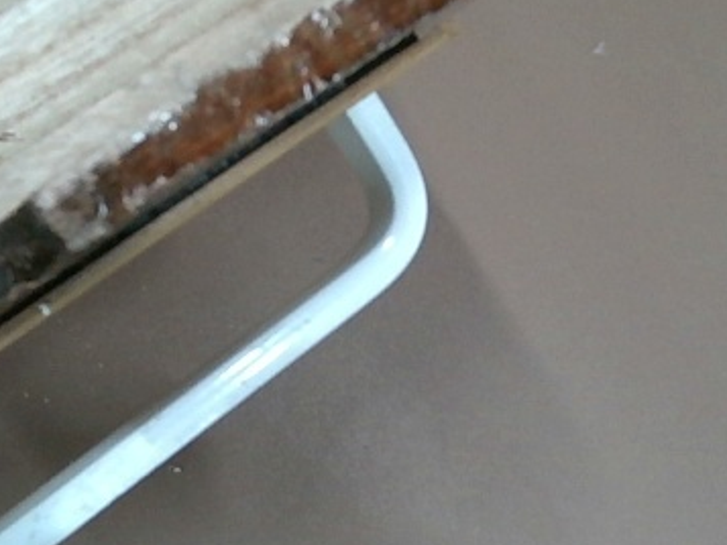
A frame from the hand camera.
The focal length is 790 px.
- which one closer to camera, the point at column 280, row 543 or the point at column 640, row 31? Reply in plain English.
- Of the point at column 280, row 543 and the point at column 640, row 31, the lower depth value goes to the point at column 280, row 543.
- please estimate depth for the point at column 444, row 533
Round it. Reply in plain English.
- The point at column 444, row 533 has a depth from the camera of 0.29 m.
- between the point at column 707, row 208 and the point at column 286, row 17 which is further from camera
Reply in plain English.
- Between the point at column 707, row 208 and the point at column 286, row 17, the object deeper in the scene is the point at column 707, row 208.
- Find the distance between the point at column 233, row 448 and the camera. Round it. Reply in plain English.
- The scene depth at the point at column 233, row 448 is 0.27 m.
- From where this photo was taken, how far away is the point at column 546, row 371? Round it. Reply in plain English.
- The scene depth at the point at column 546, row 371 is 0.31 m.
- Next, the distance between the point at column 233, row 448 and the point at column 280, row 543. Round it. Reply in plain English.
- Measured in 3D, the distance from the point at column 233, row 448 to the point at column 280, row 543 is 0.04 m.
